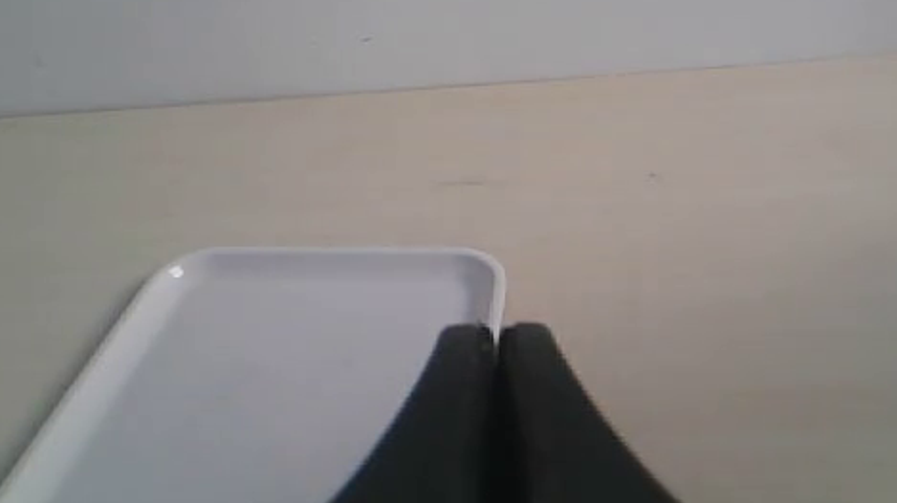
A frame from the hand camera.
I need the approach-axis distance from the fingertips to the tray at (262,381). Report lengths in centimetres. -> 27.7 centimeters.
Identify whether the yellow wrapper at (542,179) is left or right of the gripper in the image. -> Not found.
